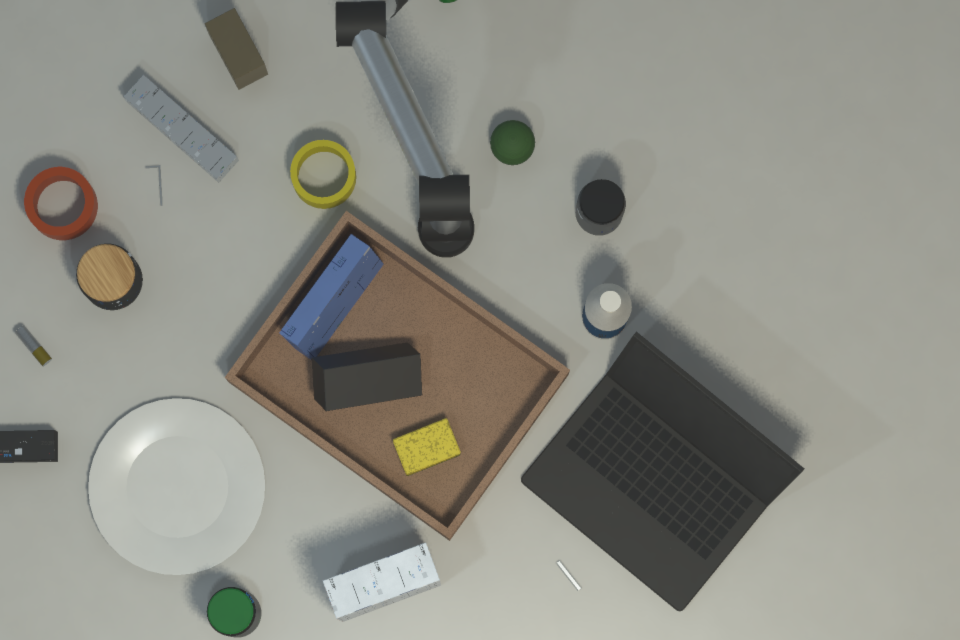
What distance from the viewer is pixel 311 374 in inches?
176.93

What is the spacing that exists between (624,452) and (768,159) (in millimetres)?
488

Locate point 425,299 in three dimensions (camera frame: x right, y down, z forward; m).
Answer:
(-0.080, -0.030, 4.508)

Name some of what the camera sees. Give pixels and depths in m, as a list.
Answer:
- sponge (426, 447): 4.445 m
- battery (33, 345): 4.482 m

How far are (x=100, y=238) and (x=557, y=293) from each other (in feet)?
2.232

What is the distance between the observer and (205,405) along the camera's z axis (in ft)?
14.688

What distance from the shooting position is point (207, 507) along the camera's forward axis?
446.9cm

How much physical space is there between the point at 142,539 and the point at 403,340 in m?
0.479

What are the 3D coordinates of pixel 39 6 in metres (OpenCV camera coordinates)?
(-0.657, -0.468, 4.561)

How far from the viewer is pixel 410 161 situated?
4177 millimetres

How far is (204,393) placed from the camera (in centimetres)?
449.3

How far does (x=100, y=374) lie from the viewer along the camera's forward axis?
4.496 meters

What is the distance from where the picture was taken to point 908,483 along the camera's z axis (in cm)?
448.2

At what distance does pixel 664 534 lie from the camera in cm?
446.0

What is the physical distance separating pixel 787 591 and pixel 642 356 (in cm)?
42.3
